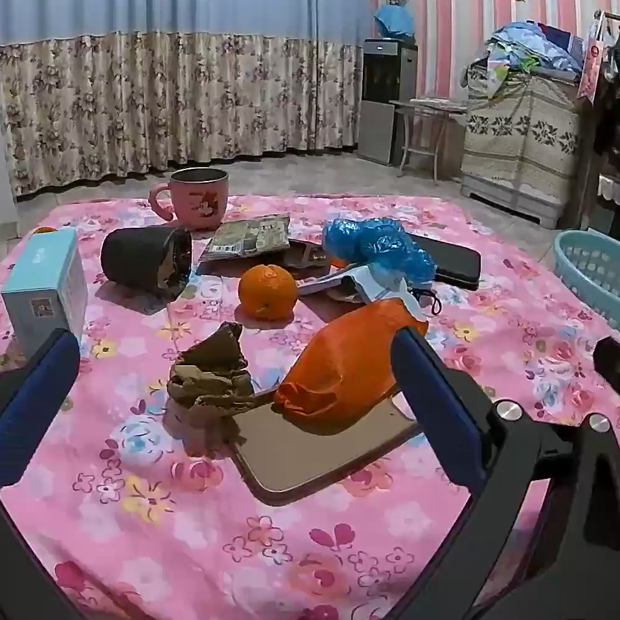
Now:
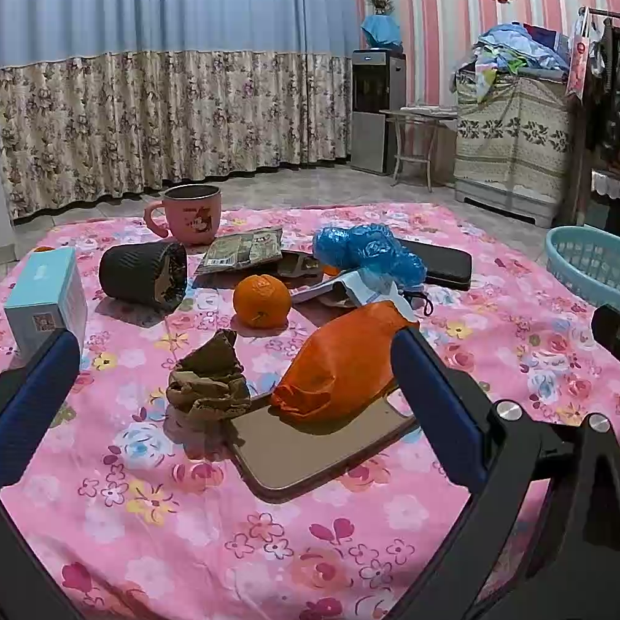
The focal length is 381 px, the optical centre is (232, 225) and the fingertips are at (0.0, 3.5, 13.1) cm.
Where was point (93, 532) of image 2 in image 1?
[87, 530]
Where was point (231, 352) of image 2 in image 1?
[236, 346]
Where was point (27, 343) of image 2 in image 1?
[24, 329]
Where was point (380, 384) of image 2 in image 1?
[386, 385]
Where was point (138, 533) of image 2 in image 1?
[134, 532]
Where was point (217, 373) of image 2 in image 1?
[219, 367]
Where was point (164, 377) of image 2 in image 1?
[164, 369]
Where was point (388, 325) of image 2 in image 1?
[397, 323]
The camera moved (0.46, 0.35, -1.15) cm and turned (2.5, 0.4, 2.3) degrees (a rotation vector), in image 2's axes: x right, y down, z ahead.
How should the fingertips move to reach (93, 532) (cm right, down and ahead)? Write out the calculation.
In image 1: (87, 530)
Lens distortion: too large to triangulate
Estimated depth: about 14.5 cm
Right of the camera: about -7.6 cm
Down from the camera: about 16.7 cm
Offset = (right, down, depth) - fingertips = (-7.6, 16.7, 14.5) - (0.0, 3.5, 13.1) = (-7.6, 13.2, 1.4) cm
Between the fingers? no
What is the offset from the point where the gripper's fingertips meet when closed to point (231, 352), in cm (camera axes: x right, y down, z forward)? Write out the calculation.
In image 1: (236, 346)
Lens distortion: small
Corrected for the turn = (236, 346) rotated by (-2.5, -0.4, -2.3) degrees = (239, 364)
Parallax in y = 364 - 352 = 12 px
Pixels from centre = 364 - 225 = 139 px
Depth = (focal length * move down - pixels from centre * move ahead) / parallax = (381 * 0.35 - 139 * (-1.15)) / 12 = (133.35 - (-159.85)) / 12 = 293.2 / 12 = 24.4 cm
Right of the camera: about -0.1 cm
Down from the camera: about 8.5 cm
Offset = (right, down, depth) - fingertips = (-0.1, 8.5, 24.4) - (0.0, 3.5, 13.1) = (-0.1, 5.0, 11.3) cm
Between the fingers? no
